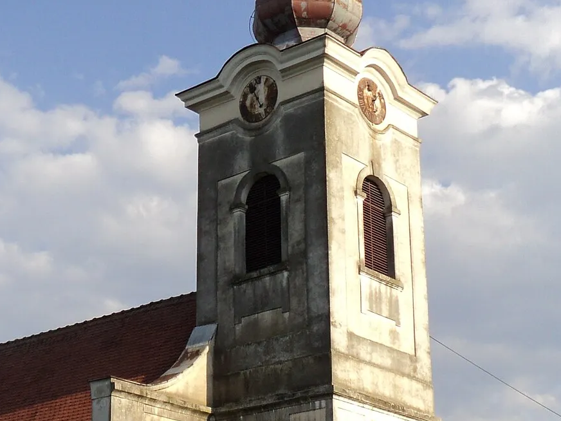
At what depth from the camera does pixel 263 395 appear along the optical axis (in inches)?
929

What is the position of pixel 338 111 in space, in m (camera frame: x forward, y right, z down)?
(24.99, 1.20, -2.07)

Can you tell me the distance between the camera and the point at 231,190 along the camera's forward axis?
2574cm

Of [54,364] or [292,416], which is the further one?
[54,364]

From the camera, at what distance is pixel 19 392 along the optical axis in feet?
89.7

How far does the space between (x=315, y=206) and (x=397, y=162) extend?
326cm

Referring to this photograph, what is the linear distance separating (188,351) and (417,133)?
7.49 m

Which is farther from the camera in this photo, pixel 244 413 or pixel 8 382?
pixel 8 382

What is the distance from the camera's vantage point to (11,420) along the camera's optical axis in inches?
1030

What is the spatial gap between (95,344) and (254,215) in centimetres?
523

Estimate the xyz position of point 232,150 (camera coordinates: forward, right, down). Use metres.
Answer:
(26.08, -1.07, -1.33)

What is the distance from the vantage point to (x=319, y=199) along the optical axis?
78.9ft

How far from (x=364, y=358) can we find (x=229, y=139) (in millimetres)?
5926

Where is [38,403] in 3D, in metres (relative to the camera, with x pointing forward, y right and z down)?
(26.17, -5.52, 4.42)

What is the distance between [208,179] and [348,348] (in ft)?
17.8

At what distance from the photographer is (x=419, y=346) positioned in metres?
25.5

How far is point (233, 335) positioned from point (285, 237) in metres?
2.33

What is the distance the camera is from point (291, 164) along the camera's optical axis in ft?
81.5

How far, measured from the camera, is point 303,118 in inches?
980

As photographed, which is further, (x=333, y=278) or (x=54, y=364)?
(x=54, y=364)

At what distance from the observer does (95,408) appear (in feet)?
72.0
